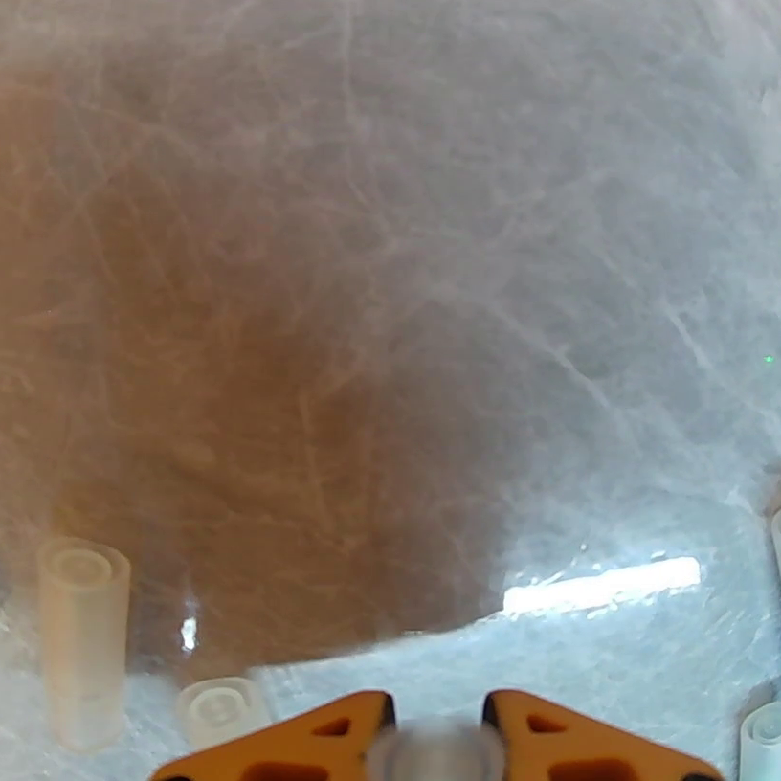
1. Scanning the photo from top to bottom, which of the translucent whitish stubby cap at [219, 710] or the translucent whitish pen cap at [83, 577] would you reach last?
The translucent whitish stubby cap
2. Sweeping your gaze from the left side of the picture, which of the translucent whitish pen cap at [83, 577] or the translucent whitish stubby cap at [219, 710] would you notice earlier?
The translucent whitish pen cap
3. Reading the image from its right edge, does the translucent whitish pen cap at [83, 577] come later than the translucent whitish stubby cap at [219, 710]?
Yes
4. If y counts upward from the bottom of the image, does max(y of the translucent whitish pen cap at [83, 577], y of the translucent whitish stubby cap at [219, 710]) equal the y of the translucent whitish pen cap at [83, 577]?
Yes
